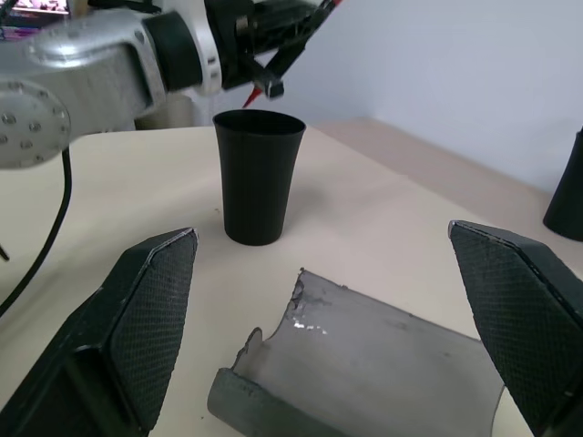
Measured in 3D, the distance from the surface at (198, 45) to the surface at (319, 306) is 19.1 centimetres.
Measured in 3D, the distance from the surface at (312, 311) to the surface at (156, 417) is 19.9 centimetres.
Measured in 3D, the distance from the surface at (304, 375) to the surface at (183, 319) is 16.4 centimetres.
The depth of the surface at (304, 375) is 23.0 centimetres.
The camera sees the surface at (279, 51) at a depth of 26.4 centimetres.
The surface at (156, 417) sits 7.1 centimetres from the camera.
Between the surface at (198, 45) and the surface at (183, 319), the one that lies farther from the camera is the surface at (198, 45).
